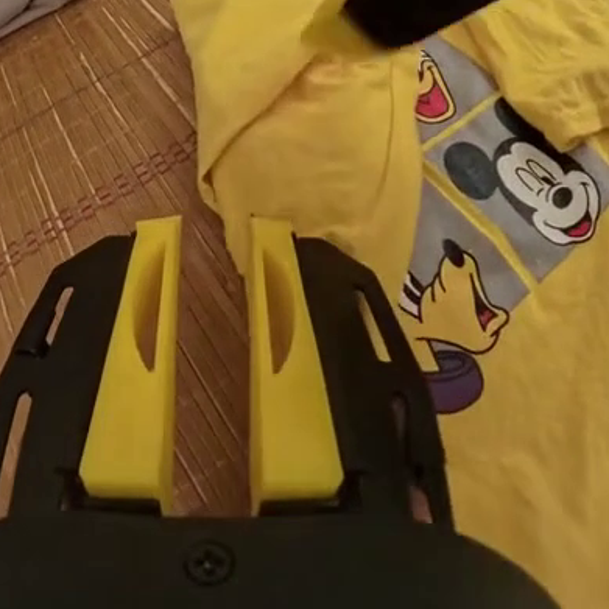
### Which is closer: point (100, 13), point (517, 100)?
point (517, 100)

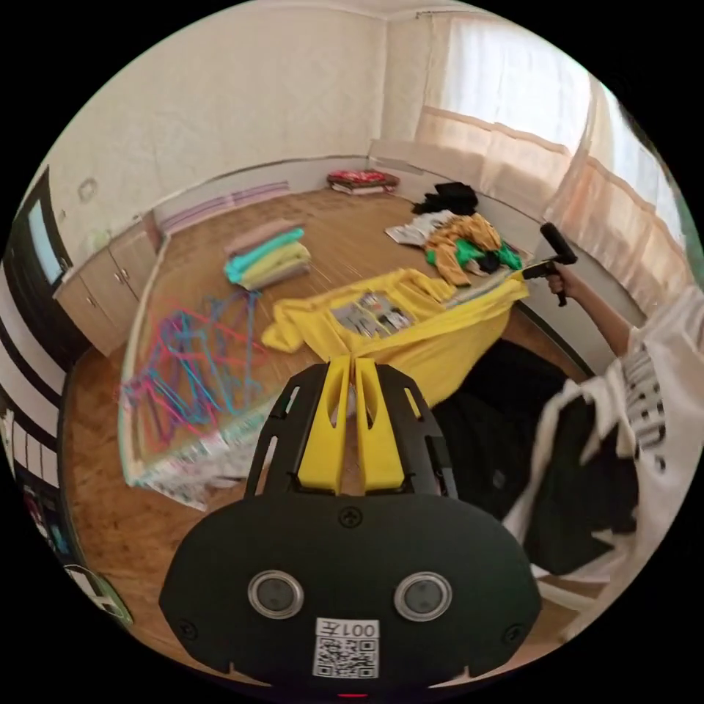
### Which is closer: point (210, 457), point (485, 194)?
point (210, 457)

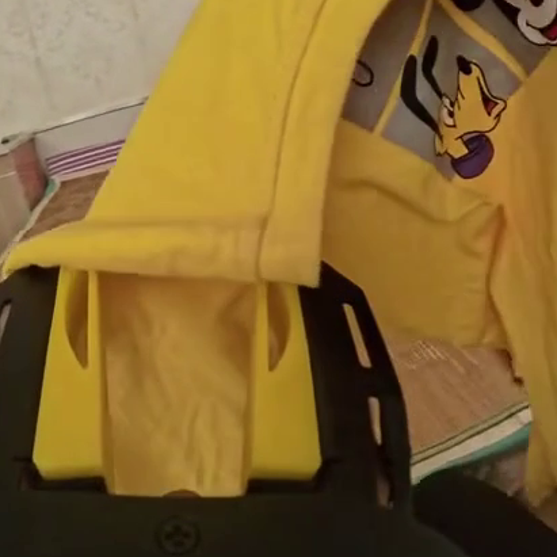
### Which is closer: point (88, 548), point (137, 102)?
point (88, 548)

